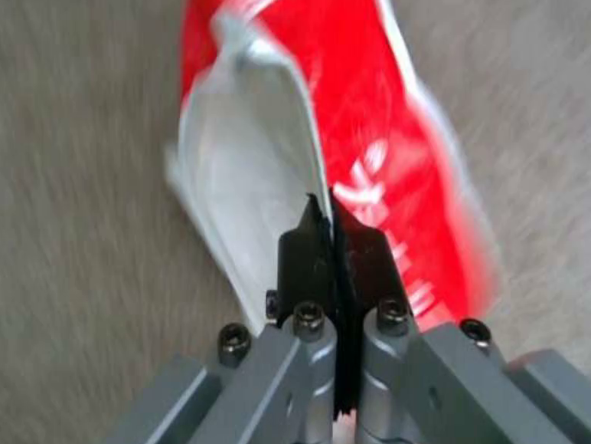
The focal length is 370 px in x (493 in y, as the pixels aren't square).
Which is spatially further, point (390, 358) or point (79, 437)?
point (79, 437)

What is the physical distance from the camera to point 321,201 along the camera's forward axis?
13.5 centimetres

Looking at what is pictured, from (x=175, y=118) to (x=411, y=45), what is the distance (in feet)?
0.440

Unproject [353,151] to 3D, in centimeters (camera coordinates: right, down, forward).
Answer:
(2.7, -2.5, 17.4)

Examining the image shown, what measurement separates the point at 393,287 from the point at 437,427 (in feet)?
0.105

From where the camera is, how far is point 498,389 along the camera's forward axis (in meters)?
0.068

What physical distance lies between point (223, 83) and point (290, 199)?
0.042 m

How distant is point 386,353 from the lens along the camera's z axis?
0.285ft

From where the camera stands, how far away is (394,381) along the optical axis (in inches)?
3.48

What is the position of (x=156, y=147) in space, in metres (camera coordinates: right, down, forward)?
(-0.054, -0.022, 0.145)

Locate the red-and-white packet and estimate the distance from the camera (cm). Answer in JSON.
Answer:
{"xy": [374, 122], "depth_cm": 17.7}

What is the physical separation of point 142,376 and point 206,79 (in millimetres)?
85

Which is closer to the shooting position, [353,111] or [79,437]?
[79,437]

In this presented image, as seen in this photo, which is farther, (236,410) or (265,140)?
(265,140)

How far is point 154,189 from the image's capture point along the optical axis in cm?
14.4

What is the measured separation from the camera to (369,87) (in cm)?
17.6

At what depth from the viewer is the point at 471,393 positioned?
0.219 ft

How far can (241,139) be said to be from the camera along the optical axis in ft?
0.483
